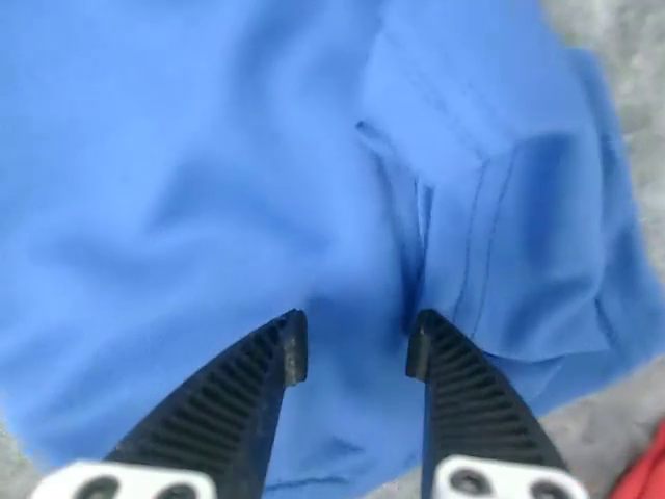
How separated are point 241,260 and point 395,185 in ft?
0.15

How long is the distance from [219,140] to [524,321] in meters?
0.10

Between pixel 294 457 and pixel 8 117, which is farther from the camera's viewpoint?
pixel 294 457

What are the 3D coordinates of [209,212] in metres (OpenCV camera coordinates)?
(-0.035, -0.010, 0.122)

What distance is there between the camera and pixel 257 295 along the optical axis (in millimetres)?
129

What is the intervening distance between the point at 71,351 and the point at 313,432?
72 mm

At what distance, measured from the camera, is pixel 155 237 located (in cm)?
12.3

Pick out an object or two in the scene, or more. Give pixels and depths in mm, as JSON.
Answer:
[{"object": "blue shirt", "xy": [311, 186], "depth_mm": 121}]

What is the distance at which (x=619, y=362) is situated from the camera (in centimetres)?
14.5

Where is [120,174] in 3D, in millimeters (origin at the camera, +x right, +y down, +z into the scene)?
(-56, -19, 118)

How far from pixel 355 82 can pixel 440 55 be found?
21 mm

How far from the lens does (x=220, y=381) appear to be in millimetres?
98

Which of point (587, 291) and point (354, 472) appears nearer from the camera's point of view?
point (587, 291)

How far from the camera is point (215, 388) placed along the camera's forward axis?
96mm

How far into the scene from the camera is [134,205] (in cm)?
12.0

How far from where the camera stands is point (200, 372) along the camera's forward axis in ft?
0.33

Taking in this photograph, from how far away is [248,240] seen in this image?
4.94 inches
